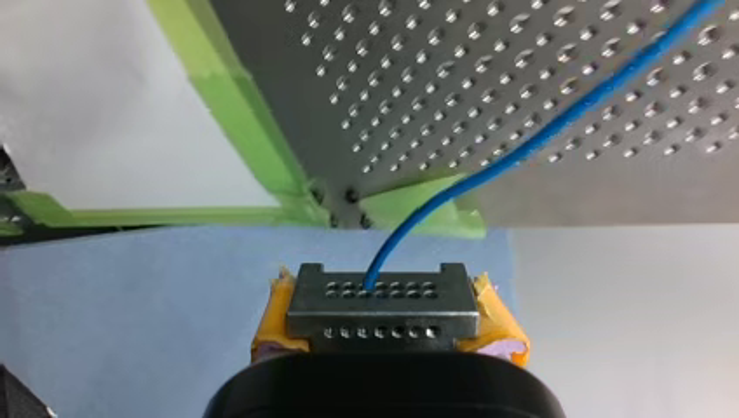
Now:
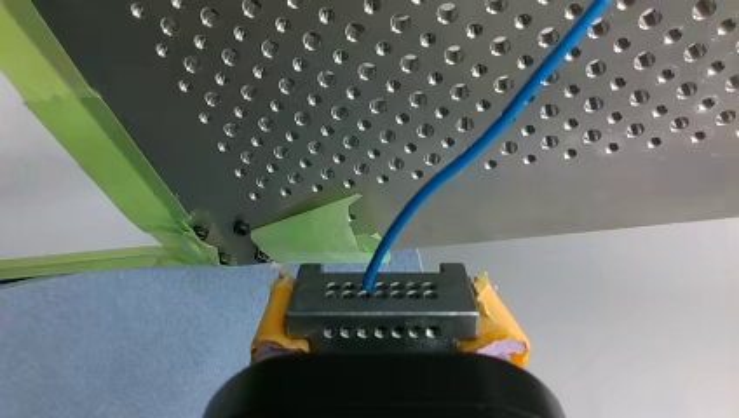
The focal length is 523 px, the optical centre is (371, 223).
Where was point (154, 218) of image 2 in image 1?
[279, 183]
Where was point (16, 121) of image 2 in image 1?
[178, 93]
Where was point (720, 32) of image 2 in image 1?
out of view
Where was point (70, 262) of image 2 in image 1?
[202, 214]
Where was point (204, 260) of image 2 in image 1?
[316, 222]
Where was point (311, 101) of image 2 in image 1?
[428, 89]
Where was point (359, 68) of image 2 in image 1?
[477, 62]
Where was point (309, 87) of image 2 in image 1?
[428, 77]
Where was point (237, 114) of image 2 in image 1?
[362, 97]
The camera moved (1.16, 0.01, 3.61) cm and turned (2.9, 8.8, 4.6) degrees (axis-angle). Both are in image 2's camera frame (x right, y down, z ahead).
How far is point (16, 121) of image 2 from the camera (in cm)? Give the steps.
In image 1: (178, 93)
Lens distortion: small
With the camera's turn undone = (178, 93) rotated by (-2.9, -8.8, -4.6) degrees = (74, 132)
Disparity in x = 74 − 16 = 58 px
Pixels from centre = 74 − 371 = -297 px
Depth = (focal length × move right − pixels from centre × move ahead) / disparity = (523 × 1.16 − (-297) × 3.61) / 58 = (606.68 − (-1072.17)) / 58 = 1678.85 / 58 = 28.9 cm
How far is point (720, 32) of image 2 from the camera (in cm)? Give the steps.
In image 1: out of view, so can't triangulate
Estimated depth ≈ 21.9 cm
